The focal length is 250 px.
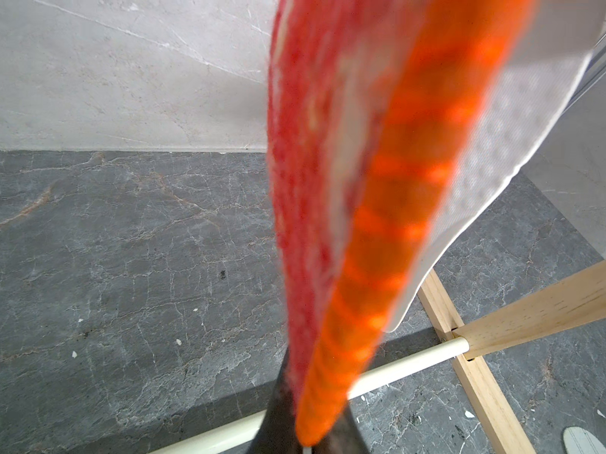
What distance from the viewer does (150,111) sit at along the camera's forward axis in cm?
31.4

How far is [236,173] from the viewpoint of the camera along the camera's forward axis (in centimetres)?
33.9

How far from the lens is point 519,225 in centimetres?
40.5

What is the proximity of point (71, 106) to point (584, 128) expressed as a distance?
80.5 centimetres

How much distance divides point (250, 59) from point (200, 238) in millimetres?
207

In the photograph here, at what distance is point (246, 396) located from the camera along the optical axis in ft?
0.69

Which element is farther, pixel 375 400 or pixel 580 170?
pixel 580 170

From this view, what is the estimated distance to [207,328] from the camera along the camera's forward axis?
23.2 cm

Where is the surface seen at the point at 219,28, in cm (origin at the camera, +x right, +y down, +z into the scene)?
(-9.0, -20.1, 26.9)

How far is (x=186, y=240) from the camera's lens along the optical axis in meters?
0.27

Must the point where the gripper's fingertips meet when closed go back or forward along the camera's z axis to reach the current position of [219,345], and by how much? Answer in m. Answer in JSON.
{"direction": "forward", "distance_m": 0.129}

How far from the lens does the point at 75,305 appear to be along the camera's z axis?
0.725 feet

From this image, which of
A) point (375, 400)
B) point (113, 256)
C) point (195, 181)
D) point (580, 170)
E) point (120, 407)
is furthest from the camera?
point (580, 170)

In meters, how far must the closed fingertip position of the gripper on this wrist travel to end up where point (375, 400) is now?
0.17

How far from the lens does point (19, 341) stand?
7.91 inches

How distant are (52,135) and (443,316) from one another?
484mm

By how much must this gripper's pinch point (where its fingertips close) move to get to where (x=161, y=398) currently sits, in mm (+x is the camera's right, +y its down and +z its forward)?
(-109, 74, 103)

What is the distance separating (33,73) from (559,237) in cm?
73.2

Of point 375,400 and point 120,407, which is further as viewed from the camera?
point 375,400

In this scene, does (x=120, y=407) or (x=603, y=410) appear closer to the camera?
(x=120, y=407)

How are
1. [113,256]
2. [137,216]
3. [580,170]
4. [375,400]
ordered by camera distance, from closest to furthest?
[375,400]
[113,256]
[137,216]
[580,170]

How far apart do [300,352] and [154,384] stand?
0.19 m

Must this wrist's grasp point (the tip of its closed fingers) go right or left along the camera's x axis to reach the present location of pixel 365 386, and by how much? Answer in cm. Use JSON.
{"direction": "right", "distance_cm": 4.9}

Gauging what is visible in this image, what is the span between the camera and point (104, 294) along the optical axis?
229 millimetres

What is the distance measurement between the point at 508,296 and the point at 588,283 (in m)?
0.19

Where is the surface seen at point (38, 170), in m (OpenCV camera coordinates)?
(-0.286, -0.058, 0.280)

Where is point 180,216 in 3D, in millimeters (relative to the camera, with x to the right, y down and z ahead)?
(-136, -12, 286)
